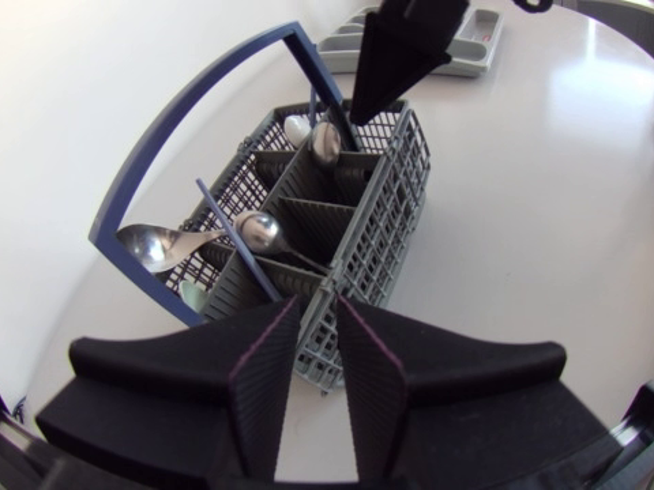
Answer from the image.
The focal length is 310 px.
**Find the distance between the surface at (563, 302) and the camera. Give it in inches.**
7.9 inches.

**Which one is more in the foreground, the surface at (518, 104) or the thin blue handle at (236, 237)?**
It's the thin blue handle at (236, 237).

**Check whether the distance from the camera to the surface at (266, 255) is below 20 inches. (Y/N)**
Y.

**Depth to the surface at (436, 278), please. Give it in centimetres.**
Looks like 26.3 centimetres.

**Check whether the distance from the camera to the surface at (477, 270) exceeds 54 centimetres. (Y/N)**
N.

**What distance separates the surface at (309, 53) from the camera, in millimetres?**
Roughly 214 millimetres.

